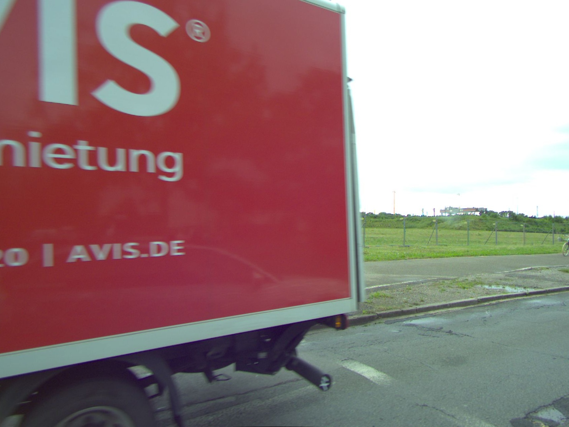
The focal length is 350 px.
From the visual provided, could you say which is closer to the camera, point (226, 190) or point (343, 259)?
point (226, 190)

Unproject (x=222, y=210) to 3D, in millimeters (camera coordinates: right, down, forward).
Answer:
(-370, -15, 2075)

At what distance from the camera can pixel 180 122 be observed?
77.2 inches

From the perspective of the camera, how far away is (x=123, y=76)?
1827 mm

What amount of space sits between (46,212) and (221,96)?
1.11 m

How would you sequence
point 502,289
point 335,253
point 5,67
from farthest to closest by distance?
point 502,289
point 335,253
point 5,67

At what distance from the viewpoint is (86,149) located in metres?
1.74

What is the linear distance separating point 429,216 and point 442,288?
244 inches

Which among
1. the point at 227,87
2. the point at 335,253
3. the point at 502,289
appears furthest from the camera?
the point at 502,289

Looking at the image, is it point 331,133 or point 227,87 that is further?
point 331,133

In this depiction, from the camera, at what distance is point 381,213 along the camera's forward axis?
107 inches

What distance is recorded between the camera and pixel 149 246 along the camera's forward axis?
185 cm

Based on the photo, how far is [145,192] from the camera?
73.4 inches

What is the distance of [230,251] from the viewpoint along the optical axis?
82.0 inches

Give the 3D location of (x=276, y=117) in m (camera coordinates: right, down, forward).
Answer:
(-0.05, -0.60, 2.29)

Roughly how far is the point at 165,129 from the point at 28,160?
654 mm

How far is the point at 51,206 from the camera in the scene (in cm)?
166

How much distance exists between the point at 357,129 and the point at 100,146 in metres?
1.74

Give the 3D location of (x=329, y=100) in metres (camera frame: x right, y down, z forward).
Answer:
(0.32, -0.77, 2.50)

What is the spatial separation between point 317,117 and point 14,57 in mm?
1720

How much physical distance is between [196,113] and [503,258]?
17.2m

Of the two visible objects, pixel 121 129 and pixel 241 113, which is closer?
pixel 121 129

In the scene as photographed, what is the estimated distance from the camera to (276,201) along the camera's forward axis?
2.27 metres
